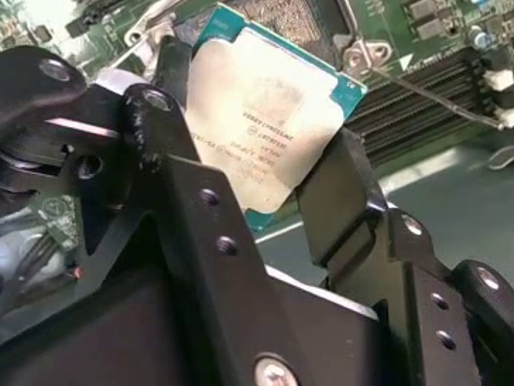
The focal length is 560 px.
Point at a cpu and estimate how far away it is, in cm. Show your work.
Pixel: (266, 118)
Edge pixels: (189, 68), (317, 161)
Span in pixels = √((317 − 189)² + (161 − 68)²) = 158 px
Real span ≈ 4.2 cm
Distance from the camera = focal length × real span ÷ span in pixels = 560 × 4.2 ÷ 158 = 14.9 cm
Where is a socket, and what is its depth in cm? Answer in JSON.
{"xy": [298, 2], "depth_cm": 24.0}
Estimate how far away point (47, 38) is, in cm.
24.8
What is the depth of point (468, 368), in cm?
8.2
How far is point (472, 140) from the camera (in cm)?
27.5
